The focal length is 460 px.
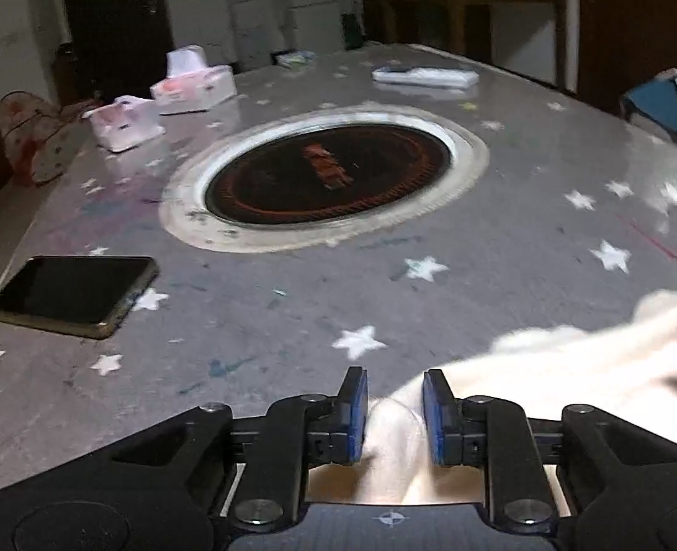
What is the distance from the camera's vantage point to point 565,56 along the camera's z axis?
216.5cm

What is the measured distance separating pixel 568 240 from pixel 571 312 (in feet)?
0.23

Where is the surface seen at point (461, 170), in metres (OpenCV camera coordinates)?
(0.105, -0.090, 0.380)

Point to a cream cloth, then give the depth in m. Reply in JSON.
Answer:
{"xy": [578, 377], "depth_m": 0.171}

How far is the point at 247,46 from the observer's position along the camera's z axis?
429.3 centimetres

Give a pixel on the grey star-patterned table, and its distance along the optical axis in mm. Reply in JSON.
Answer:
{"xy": [453, 259], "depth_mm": 279}

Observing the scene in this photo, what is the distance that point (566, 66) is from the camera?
7.194 ft

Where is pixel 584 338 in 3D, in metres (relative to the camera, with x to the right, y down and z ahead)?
(0.110, 0.029, 0.186)

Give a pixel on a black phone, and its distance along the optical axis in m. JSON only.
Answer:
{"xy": [75, 287], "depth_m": 0.311}

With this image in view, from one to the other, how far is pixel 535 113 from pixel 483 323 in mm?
362

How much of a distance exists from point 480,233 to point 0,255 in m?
2.66

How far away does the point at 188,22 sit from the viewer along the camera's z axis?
4011 mm

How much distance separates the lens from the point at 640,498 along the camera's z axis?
0.05 meters

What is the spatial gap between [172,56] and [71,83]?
3.73 m

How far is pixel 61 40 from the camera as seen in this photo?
11.400 ft

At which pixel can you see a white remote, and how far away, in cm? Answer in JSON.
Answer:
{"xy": [425, 77], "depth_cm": 61.3}

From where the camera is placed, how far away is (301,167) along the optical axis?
0.44m

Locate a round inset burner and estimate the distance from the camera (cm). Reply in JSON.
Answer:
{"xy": [323, 178], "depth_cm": 41.5}

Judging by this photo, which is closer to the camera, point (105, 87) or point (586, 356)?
point (586, 356)

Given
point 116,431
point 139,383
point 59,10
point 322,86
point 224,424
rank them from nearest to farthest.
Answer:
1. point 224,424
2. point 116,431
3. point 139,383
4. point 322,86
5. point 59,10

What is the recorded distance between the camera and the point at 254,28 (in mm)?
4216

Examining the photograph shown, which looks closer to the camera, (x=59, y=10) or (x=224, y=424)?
(x=224, y=424)
